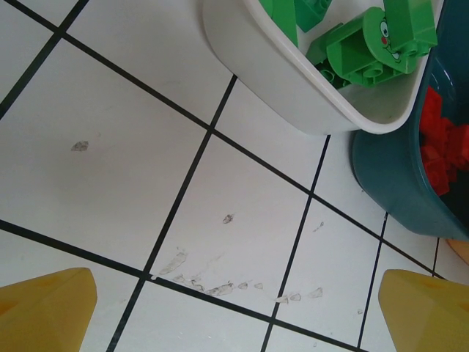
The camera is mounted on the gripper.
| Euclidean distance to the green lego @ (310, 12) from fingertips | 21.9 cm. |
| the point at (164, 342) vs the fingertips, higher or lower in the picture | Lower. |
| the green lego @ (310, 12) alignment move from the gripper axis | Right: 5.8 cm, then up: 8.8 cm. |
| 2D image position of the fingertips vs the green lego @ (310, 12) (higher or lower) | Lower. |
